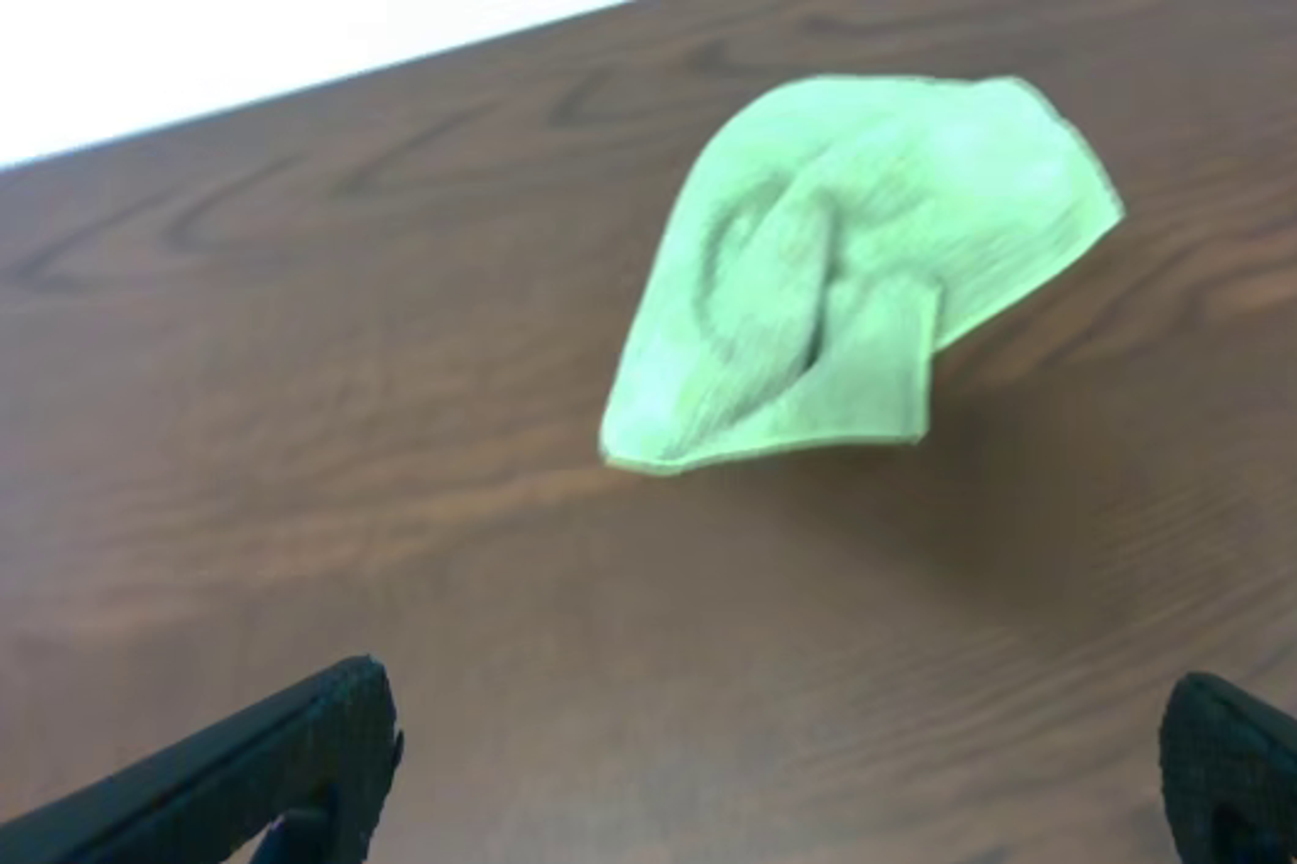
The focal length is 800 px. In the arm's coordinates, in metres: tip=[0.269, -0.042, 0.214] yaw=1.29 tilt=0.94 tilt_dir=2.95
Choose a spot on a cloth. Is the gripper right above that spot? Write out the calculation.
Cloth: at (840, 272)
Going straight down, the gripper lands at: (845, 826)
Gap right in the picture ≈ 0.007 m
Gap up in the picture ≈ 0.235 m
Picture right, in the arm's axes = (cos(yaw), sin(yaw)) = (cos(1.29), sin(1.29)) = (0.277, 0.961)
Picture up, in the arm's axes = (-sin(yaw), cos(yaw)) = (-0.961, 0.277)
Move = gap right × picture right + gap up × picture up = 0.007 × (0.277, 0.961) + 0.235 × (-0.961, 0.277) = (-0.224, 0.072) m
Goal = tip + move = (0.269, -0.042) + (-0.224, 0.072) = (0.045, 0.030) m
Distance to move = √((-0.224)² + 0.072²) = 0.235 m
Lined up (within 0.02 m)? 0.235 ≥ 0.02, so no
